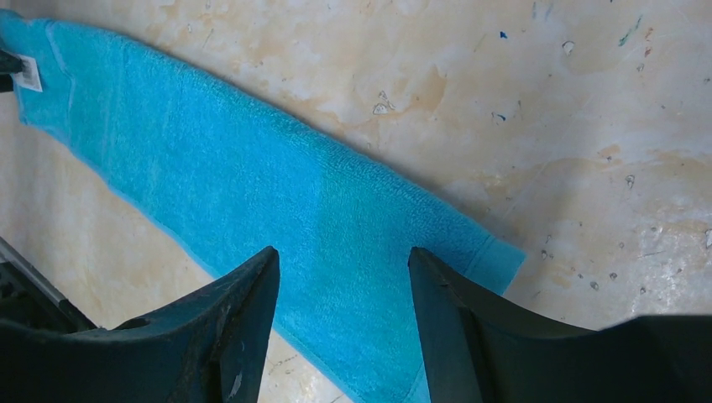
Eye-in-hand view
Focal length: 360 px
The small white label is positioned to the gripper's left.
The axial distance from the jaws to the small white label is 0.24 meters.
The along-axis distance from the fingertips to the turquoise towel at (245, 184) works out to 0.08 meters.
